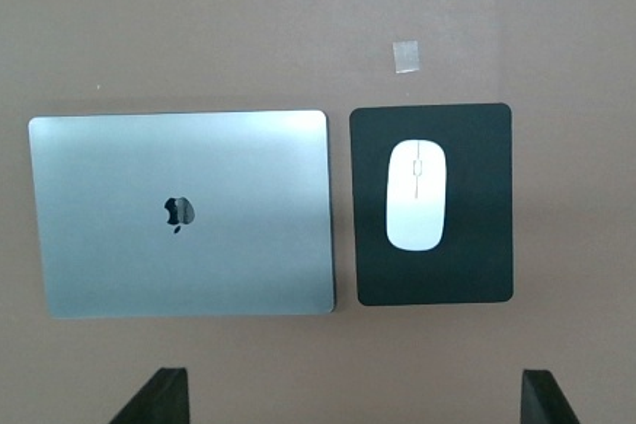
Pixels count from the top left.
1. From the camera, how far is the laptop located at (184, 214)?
It's roughly 57.6 cm from the lens.
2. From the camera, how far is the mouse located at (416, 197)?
It's roughly 58.0 cm from the lens.
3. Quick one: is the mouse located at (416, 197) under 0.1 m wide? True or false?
true
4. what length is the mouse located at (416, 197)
11.3 cm.
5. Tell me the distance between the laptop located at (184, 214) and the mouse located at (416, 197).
Around 23.9 cm.
